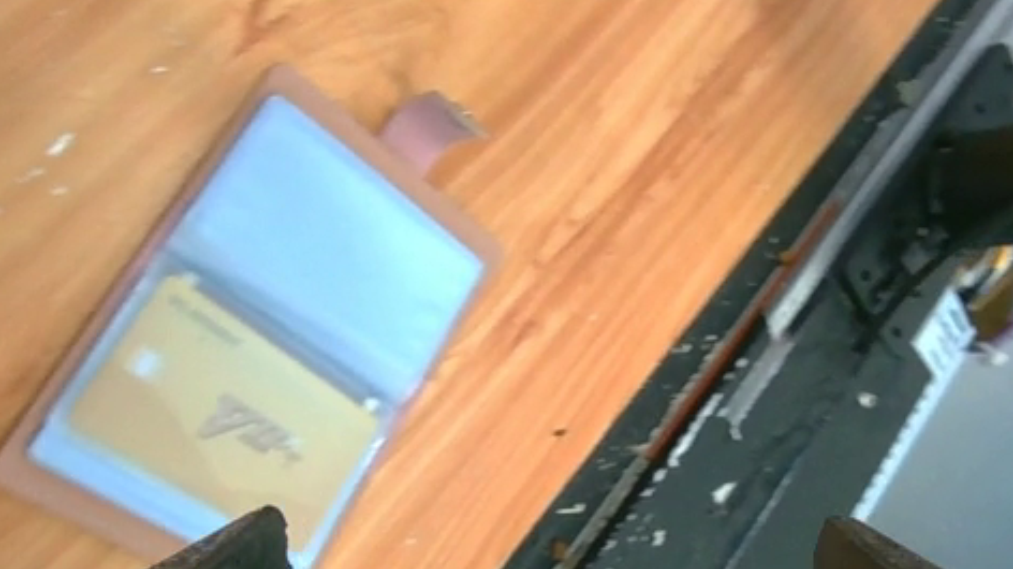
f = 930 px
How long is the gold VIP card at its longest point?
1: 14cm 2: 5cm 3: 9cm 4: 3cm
3

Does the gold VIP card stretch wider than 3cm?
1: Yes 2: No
1

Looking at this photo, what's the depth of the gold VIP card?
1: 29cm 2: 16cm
1

